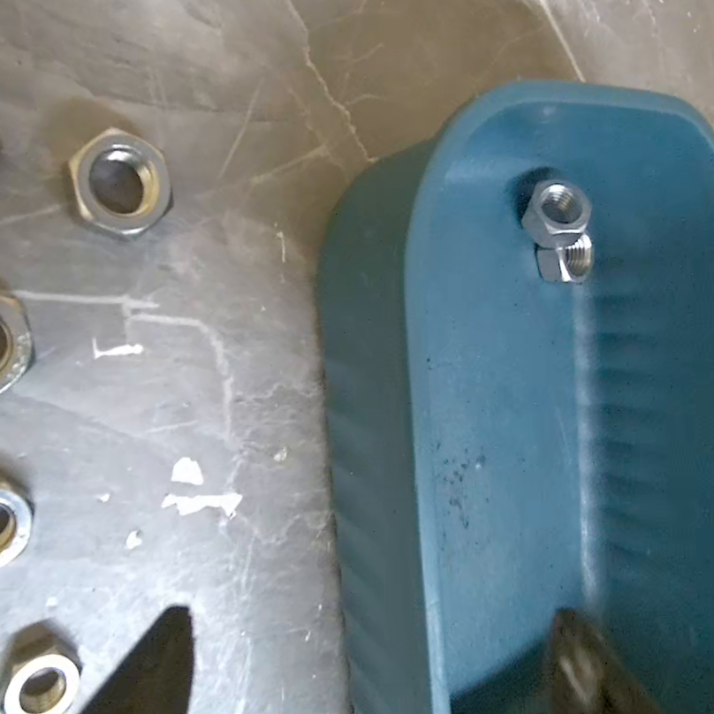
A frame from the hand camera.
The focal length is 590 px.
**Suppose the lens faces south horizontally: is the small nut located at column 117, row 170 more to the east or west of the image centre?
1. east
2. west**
1

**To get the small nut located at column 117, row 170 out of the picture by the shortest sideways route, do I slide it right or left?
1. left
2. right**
1

